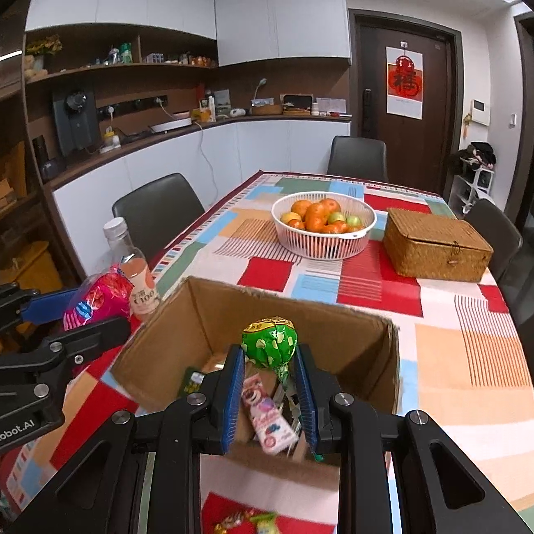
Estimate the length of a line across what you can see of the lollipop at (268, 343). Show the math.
Real size ~ 2.4 cm
Edges: (260, 367), (277, 317)
Apparent size = sqrt((277 - 260)**2 + (367 - 317)**2) = 53 px
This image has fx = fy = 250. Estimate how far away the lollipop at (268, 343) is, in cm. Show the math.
Distance from the camera = focal length * real size / apparent size = 250 * 2.4 / 53 = 11.3 cm
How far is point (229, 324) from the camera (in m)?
0.30
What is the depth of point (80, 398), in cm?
29.5
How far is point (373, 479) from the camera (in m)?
0.04
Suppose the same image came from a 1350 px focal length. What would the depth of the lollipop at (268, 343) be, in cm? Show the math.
Distance from the camera = focal length * real size / apparent size = 1350 * 2.4 / 53 = 61.1 cm
